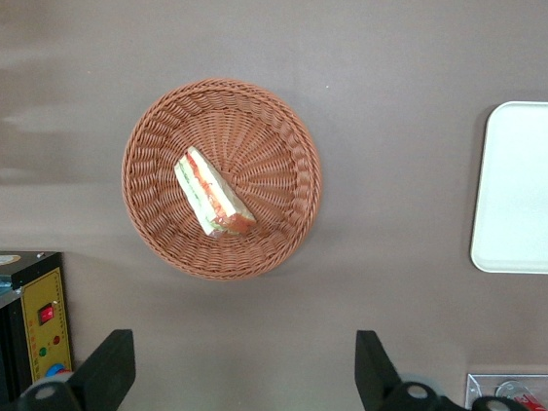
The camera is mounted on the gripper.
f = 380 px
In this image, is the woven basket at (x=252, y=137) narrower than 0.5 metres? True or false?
true
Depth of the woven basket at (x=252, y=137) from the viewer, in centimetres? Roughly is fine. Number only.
58
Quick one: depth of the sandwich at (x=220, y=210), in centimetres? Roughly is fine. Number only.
49
